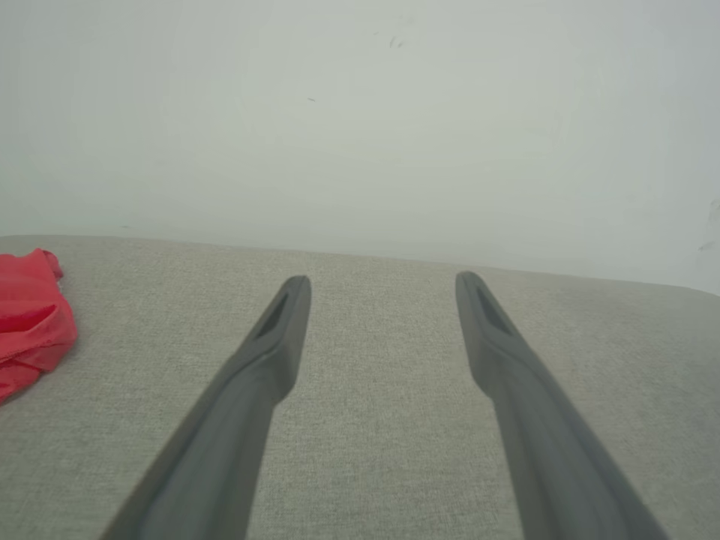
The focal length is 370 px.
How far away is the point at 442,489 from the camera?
0.217 m

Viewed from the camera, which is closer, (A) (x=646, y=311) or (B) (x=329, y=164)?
(A) (x=646, y=311)

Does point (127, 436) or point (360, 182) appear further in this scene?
point (360, 182)

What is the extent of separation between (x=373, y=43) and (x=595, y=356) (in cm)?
47.2

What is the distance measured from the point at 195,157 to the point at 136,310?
30.6cm

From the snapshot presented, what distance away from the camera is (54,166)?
0.550 m

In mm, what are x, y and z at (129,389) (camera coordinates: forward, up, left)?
(255, -78, 150)

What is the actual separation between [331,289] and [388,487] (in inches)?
8.10

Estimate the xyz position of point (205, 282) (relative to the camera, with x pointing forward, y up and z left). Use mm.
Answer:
(374, -12, 149)

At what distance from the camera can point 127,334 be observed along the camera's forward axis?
0.975 feet

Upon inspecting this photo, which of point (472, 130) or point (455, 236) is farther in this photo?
point (455, 236)

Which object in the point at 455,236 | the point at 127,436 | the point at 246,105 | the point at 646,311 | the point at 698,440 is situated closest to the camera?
the point at 127,436

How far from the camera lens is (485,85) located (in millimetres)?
518

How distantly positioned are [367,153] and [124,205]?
376mm

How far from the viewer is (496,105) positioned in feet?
1.750

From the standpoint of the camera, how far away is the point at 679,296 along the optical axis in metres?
0.501

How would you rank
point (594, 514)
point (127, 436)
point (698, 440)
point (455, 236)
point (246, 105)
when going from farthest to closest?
point (455, 236) > point (246, 105) > point (698, 440) > point (127, 436) > point (594, 514)

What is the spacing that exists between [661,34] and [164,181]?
0.791 metres

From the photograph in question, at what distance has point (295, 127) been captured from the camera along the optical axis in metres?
0.536

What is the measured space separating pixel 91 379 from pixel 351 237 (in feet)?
1.392

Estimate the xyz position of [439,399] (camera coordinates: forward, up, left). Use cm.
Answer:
(27.3, -9.7, -6.0)

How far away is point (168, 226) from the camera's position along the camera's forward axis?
60.4 cm

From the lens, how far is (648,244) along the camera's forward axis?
682 mm
